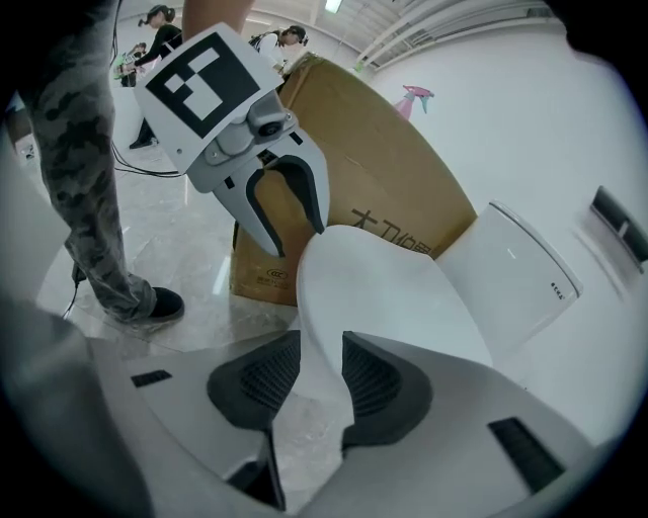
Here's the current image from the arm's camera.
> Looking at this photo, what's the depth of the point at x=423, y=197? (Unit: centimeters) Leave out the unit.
33.4
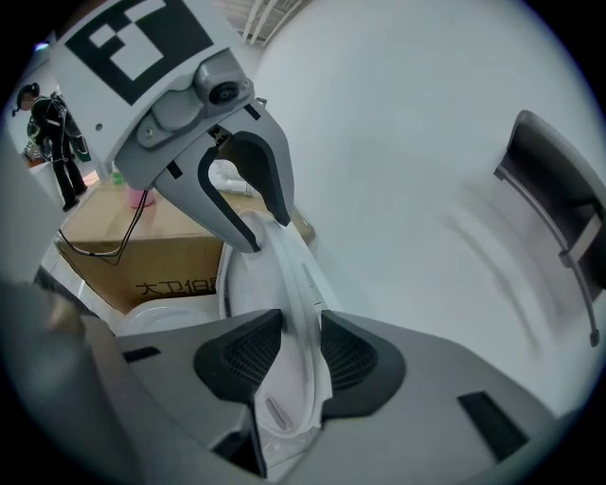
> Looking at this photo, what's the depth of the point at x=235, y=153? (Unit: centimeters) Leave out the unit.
11.7
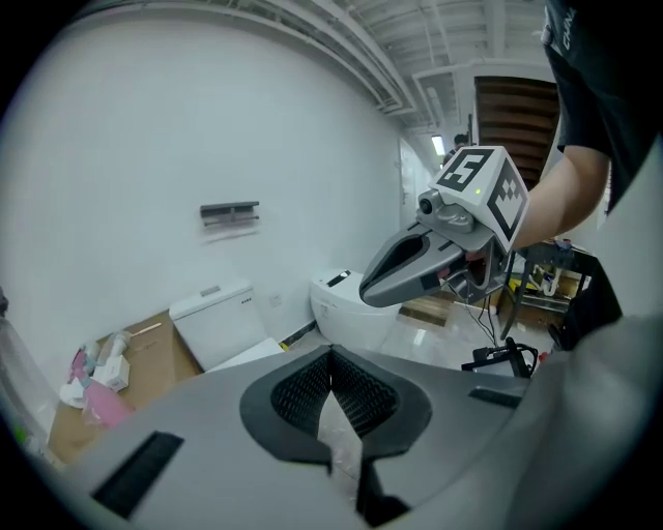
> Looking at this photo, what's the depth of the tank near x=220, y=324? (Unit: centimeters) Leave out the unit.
56.1
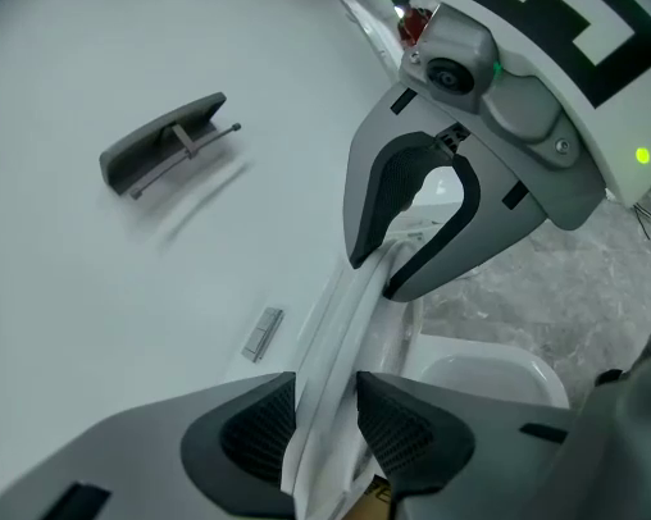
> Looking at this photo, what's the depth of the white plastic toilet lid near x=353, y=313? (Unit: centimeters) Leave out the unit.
12.3
